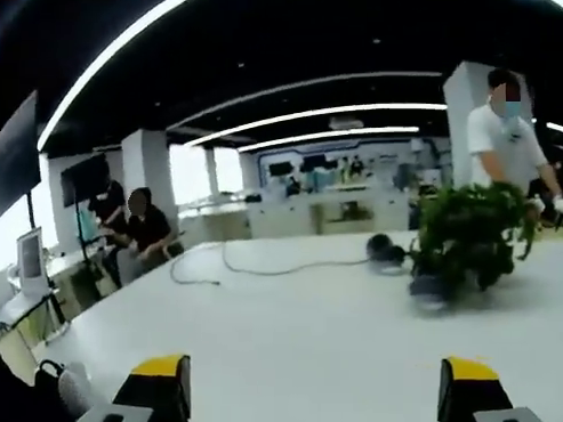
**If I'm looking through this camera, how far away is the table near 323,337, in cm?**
About 42.7 centimeters

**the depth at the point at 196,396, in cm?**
About 29.7 centimeters

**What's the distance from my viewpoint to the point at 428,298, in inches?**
About 16.8 inches

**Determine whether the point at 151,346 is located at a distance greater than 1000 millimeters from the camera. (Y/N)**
N

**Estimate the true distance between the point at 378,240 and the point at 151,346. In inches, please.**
About 29.9 inches

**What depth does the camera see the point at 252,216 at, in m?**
About 3.065 meters

